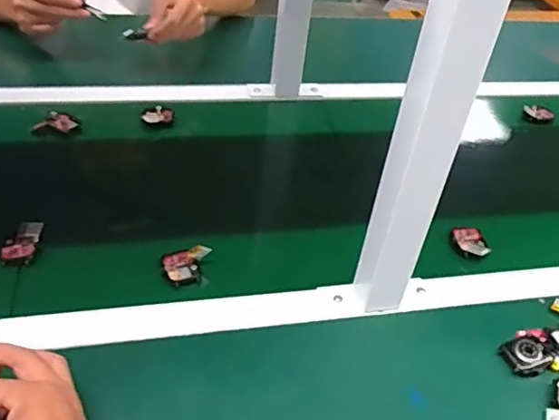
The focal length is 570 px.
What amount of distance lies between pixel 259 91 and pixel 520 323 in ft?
1.67

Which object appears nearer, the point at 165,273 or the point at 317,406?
the point at 317,406

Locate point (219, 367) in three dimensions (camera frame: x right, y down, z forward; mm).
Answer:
(-52, 136, 493)

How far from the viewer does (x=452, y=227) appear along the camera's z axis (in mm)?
689

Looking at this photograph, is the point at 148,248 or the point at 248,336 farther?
the point at 148,248

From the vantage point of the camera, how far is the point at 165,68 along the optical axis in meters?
1.06

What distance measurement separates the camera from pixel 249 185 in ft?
3.36

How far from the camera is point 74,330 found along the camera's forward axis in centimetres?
52.6

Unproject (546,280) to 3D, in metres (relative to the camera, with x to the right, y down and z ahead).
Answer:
(0.298, 0.079, 0.636)

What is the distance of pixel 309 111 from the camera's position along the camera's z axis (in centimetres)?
91.4

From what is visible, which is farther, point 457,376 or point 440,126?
point 457,376

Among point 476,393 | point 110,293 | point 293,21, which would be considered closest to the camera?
point 476,393

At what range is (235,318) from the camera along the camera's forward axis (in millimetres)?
552

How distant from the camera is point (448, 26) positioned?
15.44 inches

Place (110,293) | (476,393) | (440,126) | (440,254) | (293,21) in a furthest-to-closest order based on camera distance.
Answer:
(293,21)
(440,254)
(110,293)
(476,393)
(440,126)

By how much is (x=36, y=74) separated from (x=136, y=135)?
0.907 feet

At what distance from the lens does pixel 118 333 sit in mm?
530

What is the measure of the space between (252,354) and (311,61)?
836mm

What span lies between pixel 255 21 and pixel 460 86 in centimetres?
77.2

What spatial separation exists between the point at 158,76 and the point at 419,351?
0.74 m

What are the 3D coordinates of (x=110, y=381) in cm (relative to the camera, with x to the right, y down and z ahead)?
(-14.1, 14.3, 47.6)

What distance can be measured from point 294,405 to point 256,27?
2.712 feet

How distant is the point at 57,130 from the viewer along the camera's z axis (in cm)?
76.9
